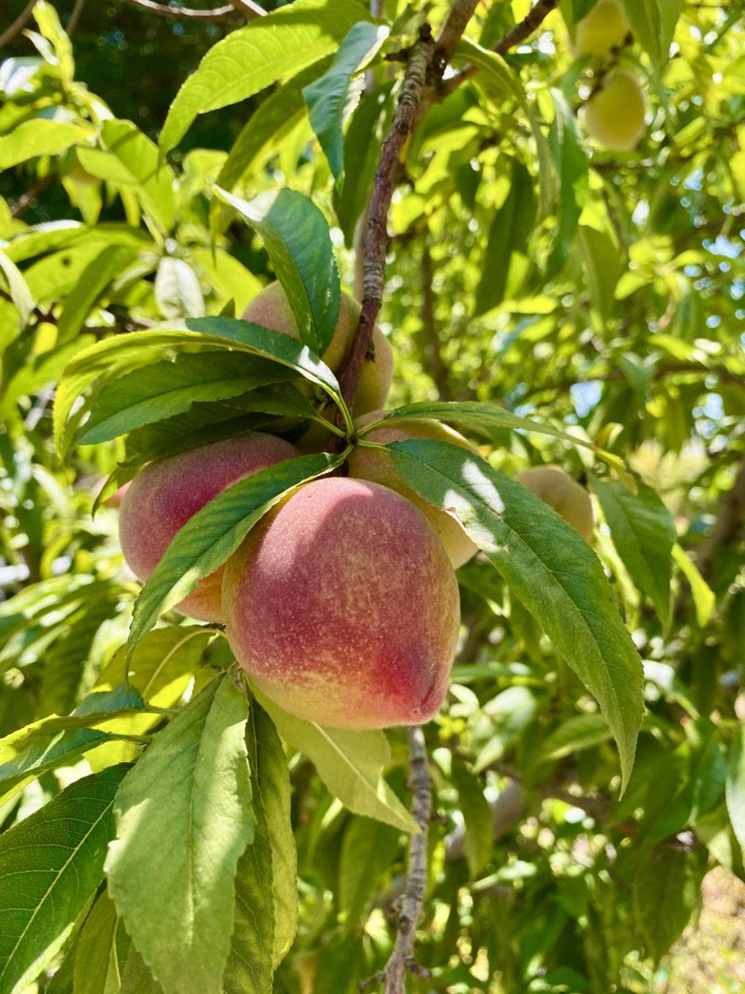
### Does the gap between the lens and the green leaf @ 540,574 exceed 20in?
no

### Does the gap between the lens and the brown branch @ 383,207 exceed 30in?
no

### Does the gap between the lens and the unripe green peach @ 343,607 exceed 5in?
yes

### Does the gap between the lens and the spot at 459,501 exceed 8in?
yes

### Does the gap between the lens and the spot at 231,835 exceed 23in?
no

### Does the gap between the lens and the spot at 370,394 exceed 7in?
yes

